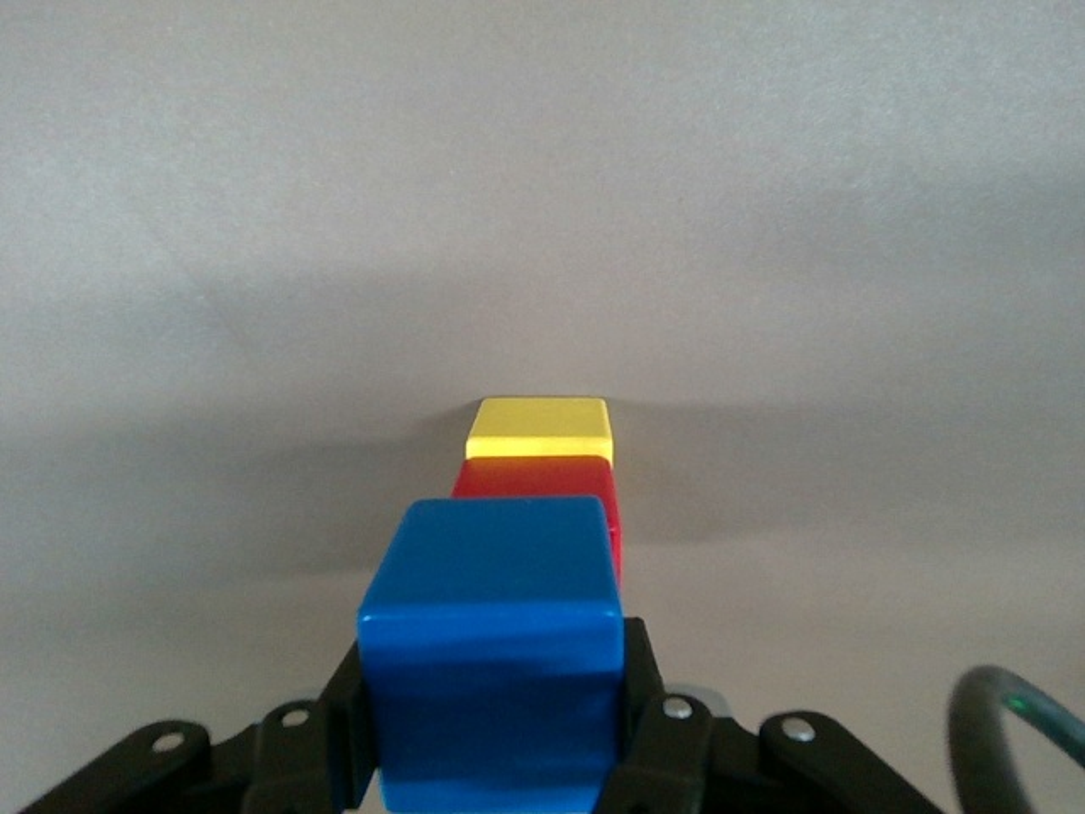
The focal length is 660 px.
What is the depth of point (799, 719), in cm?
10.8
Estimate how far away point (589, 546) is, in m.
0.142
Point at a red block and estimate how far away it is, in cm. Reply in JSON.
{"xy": [539, 479], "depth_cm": 20.7}
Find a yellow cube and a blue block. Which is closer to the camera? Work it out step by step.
Yellow cube: pixel (539, 426), depth ≈ 23.4 cm
Blue block: pixel (492, 636), depth ≈ 12.1 cm
Compare the depths: 12.1 < 23.4
Closer: blue block
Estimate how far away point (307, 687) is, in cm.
31.3
